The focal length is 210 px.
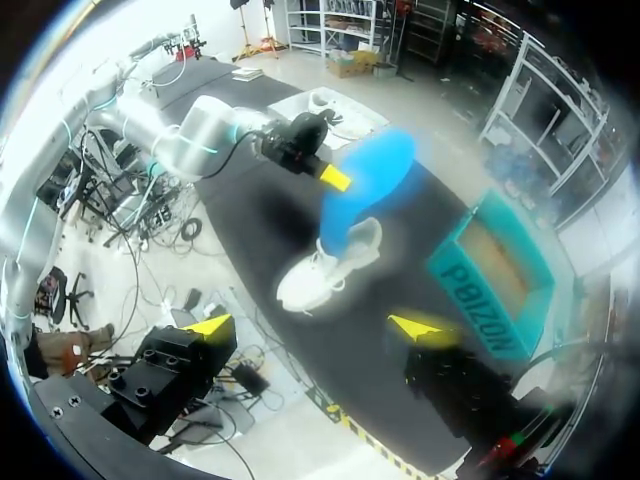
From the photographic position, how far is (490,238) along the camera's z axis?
1.697 feet

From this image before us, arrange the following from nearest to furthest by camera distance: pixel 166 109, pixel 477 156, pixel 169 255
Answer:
1. pixel 166 109
2. pixel 169 255
3. pixel 477 156

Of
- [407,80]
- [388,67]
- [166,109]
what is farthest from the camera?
[407,80]

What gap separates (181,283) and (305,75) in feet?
10.689

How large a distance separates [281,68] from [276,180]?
3.564m

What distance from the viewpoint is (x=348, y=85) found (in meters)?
2.349

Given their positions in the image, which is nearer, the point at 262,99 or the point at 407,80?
the point at 262,99

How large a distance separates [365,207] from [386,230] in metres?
0.307

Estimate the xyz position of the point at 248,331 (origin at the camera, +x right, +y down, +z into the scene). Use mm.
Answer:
(-364, 497, 1065)

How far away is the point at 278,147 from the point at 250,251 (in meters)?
0.316

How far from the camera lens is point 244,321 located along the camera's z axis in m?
1.088

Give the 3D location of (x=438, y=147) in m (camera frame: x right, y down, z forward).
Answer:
(1.344, -1.021, 1.819)

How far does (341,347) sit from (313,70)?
12.336 feet

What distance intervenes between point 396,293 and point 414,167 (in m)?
0.453

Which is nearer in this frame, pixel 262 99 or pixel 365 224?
pixel 365 224

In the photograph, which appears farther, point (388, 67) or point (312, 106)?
point (388, 67)

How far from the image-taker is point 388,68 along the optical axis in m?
2.317

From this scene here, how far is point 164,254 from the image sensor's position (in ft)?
4.554

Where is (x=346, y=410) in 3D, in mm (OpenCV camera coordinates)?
(78, 402, 382)

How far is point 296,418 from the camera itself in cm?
89.0

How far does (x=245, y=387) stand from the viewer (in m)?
0.915

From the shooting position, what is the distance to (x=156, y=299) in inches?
48.71

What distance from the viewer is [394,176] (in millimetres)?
263
